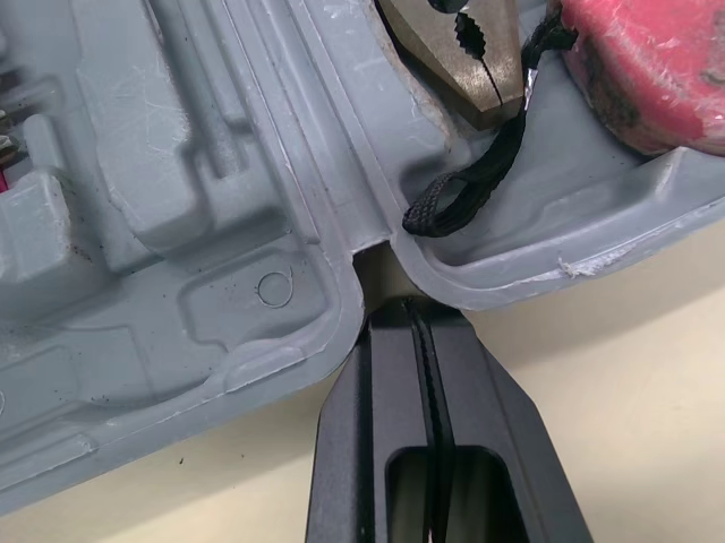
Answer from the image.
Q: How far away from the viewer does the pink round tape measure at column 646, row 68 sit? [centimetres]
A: 8.7
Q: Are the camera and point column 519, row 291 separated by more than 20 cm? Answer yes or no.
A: no
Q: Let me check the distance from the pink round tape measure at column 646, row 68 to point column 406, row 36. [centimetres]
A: 4.8
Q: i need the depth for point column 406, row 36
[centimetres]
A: 9.5
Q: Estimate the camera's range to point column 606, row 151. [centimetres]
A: 10.0
